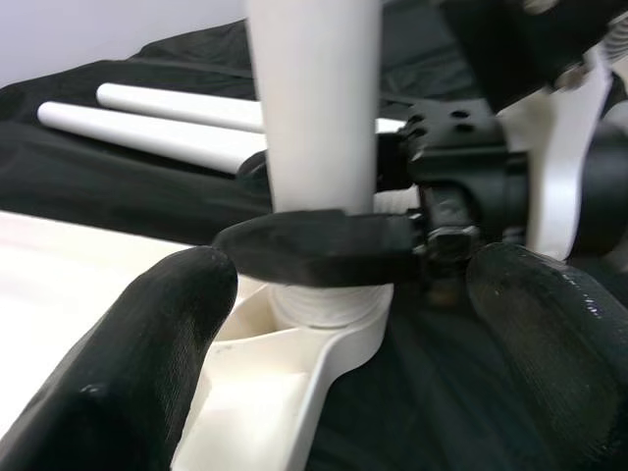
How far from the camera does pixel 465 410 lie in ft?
0.529

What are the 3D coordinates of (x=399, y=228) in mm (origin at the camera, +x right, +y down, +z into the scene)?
(23, -2, 114)

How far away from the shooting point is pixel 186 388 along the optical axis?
0.231 feet

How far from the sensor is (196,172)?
0.274m

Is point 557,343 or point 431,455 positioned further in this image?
point 431,455

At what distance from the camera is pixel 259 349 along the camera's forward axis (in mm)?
157

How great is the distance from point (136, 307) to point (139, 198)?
0.221 metres

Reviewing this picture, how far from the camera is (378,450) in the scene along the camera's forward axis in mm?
153

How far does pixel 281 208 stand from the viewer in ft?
0.455

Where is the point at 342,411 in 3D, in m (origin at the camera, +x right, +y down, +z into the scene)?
(0.010, 0.074, 0.165)

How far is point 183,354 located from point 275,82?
8.0cm

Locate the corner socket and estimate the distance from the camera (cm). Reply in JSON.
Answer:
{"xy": [324, 313], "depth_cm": 15.3}

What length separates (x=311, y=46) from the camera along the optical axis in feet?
0.347

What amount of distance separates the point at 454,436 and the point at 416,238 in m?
0.092

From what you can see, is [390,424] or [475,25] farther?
[390,424]

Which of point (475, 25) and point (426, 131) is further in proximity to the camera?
point (426, 131)

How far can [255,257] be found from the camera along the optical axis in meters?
0.122

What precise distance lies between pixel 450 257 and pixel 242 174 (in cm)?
9.8
